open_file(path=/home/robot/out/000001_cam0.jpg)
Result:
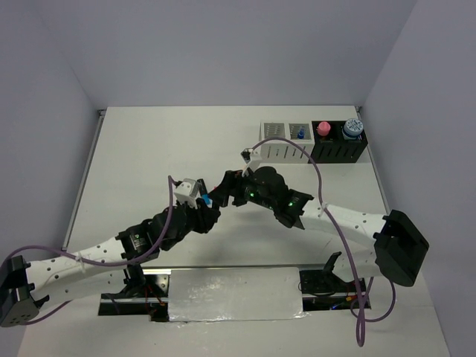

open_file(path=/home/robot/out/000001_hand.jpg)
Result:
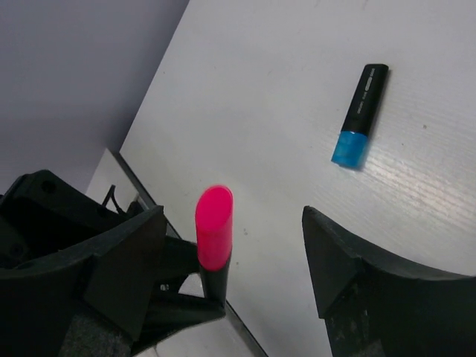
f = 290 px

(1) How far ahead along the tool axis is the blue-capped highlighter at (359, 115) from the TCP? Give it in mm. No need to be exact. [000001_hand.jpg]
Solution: approx. 145 mm
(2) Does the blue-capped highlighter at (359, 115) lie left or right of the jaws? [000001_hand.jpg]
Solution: right
